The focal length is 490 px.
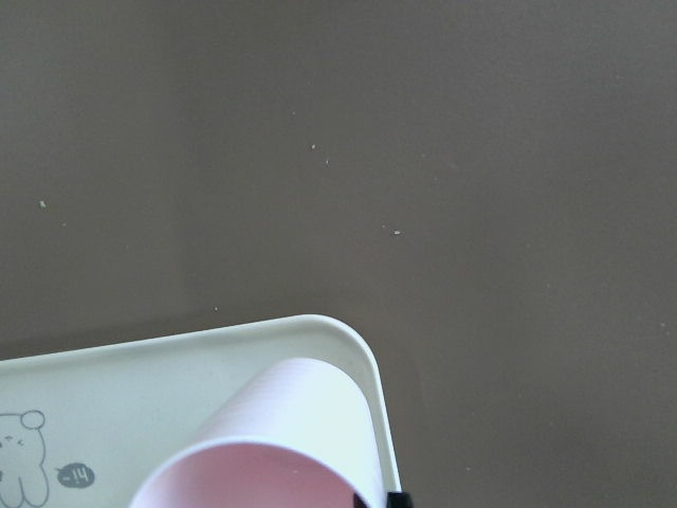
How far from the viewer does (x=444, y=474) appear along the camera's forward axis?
0.803 ft

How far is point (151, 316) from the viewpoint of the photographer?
0.28 metres

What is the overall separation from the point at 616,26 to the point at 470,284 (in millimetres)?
130

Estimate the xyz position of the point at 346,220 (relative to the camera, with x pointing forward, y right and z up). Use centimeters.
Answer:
(24.8, 0.3, 1.6)

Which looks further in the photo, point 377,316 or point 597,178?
point 377,316

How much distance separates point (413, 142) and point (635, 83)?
0.10m

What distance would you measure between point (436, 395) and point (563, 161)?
126mm

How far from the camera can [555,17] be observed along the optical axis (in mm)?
218

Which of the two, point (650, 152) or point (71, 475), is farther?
point (71, 475)

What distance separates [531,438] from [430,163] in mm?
140

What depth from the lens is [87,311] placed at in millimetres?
291

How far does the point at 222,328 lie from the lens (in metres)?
0.27

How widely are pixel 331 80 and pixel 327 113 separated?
0.053ft

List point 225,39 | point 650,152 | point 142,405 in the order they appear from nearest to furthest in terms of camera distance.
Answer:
point 650,152 → point 225,39 → point 142,405

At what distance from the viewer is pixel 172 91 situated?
26.7 centimetres

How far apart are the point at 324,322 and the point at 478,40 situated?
0.506 feet

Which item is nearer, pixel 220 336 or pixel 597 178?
pixel 597 178

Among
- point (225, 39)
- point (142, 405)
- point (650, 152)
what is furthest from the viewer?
point (142, 405)

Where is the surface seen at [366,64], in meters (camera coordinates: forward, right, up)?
(0.240, 0.013, 0.093)

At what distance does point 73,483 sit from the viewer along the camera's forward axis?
0.986 feet

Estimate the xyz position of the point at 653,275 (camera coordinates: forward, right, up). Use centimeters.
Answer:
(21.6, 13.9, -1.0)

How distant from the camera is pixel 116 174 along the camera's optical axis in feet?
0.92

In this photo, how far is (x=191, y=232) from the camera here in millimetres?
270
